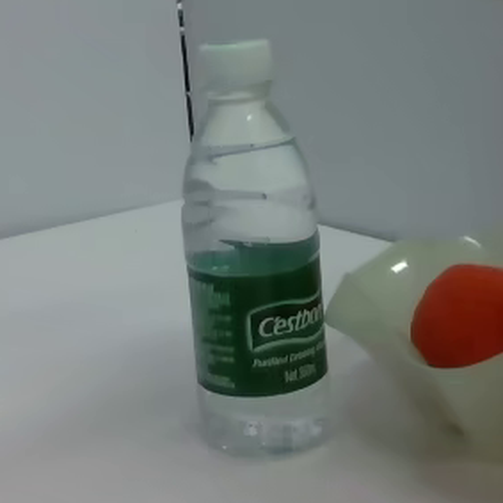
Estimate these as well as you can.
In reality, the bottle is 5.7 centimeters wide.
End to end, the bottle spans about 17.5 centimeters.
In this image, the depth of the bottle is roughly 44.9 centimeters.
